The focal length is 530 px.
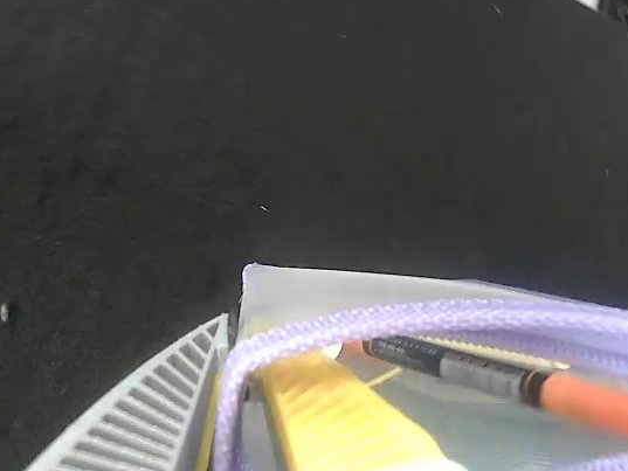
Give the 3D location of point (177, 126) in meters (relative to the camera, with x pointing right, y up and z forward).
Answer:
(-0.081, 0.065, 0.315)

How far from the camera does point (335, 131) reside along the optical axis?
336 mm

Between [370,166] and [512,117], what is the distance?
11.0 cm

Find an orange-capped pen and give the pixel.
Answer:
[496,378]

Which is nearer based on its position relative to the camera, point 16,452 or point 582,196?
point 16,452

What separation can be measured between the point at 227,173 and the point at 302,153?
0.048 meters

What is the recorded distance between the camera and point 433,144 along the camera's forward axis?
1.140 feet

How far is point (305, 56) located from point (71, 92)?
143mm

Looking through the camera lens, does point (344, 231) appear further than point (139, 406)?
Yes

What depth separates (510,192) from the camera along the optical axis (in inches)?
13.79

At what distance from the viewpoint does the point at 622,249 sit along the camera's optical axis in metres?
0.356

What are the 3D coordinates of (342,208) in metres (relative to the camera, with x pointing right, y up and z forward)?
(0.017, 0.017, 0.326)

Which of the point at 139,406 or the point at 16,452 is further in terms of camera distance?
the point at 16,452

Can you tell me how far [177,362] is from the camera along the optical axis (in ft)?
0.377

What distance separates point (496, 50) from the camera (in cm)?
37.2

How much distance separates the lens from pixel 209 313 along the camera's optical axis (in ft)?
0.975

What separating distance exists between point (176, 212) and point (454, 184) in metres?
0.176

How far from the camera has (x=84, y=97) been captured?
0.308 m
